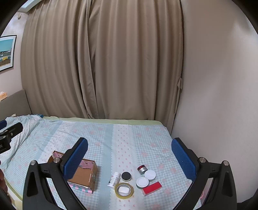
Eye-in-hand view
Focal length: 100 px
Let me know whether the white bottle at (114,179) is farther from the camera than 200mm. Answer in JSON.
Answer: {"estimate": true}
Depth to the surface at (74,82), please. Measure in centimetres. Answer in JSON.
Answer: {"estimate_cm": 84.7}
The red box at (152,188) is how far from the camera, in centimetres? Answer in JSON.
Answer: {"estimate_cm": 37.9}
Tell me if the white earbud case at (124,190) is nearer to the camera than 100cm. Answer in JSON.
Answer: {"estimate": true}
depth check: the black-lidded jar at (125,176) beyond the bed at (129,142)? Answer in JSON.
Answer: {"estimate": false}
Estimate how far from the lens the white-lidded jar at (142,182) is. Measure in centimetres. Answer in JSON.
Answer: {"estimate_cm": 42.2}
